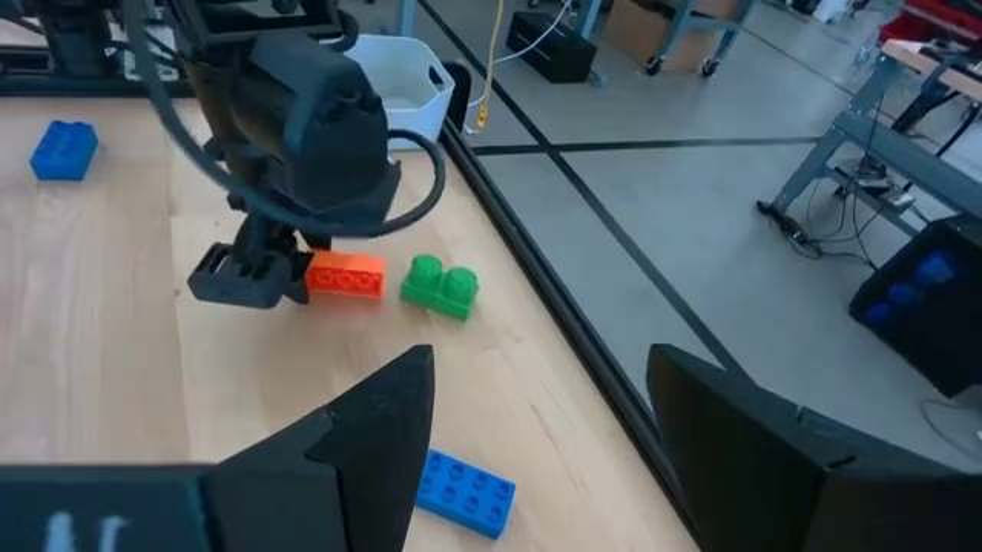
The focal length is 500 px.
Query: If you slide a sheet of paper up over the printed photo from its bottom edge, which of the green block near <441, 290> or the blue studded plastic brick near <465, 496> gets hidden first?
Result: the blue studded plastic brick
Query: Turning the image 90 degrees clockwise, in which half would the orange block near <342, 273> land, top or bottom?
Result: top
